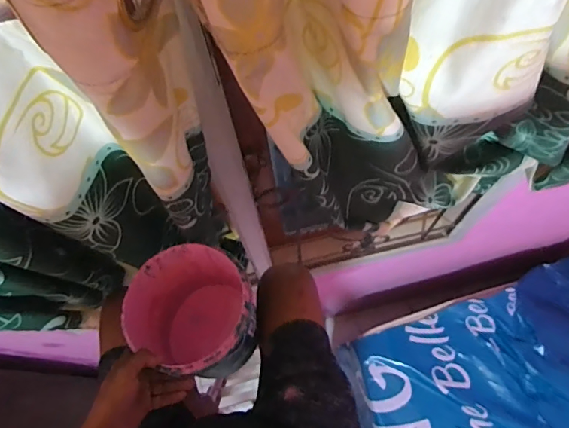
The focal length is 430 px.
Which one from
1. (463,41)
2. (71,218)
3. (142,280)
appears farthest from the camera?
(142,280)

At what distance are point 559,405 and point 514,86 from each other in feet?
5.464

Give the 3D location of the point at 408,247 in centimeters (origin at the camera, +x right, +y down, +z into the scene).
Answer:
(42.5, 11.5, 148.6)

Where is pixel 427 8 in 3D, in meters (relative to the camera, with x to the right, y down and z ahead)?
(0.114, -0.164, 0.346)

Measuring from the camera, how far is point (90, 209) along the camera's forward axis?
1.576ft

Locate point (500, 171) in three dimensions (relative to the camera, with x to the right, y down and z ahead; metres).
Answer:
(0.334, -0.066, 0.671)

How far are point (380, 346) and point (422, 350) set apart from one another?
0.161 meters

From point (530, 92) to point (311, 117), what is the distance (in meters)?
0.218

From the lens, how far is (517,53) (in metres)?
0.336

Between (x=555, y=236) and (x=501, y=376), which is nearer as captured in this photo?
(x=501, y=376)

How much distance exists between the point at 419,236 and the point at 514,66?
45.33 inches

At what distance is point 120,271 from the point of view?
2.395 feet

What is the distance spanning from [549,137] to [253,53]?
1.610 ft

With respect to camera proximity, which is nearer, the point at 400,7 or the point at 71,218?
the point at 400,7

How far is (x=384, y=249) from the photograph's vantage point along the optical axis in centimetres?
145.0

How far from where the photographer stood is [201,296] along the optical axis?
0.756 metres

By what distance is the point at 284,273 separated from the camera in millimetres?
719

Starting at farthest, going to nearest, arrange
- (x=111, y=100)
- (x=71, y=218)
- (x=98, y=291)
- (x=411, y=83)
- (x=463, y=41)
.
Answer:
(x=98, y=291) > (x=71, y=218) > (x=411, y=83) > (x=463, y=41) > (x=111, y=100)

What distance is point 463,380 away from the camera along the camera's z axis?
5.293ft

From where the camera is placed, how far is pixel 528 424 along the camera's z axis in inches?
61.75

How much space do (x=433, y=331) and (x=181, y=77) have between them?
5.177 ft

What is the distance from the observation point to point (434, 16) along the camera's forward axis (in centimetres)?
34.7

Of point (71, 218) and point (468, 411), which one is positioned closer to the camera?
point (71, 218)
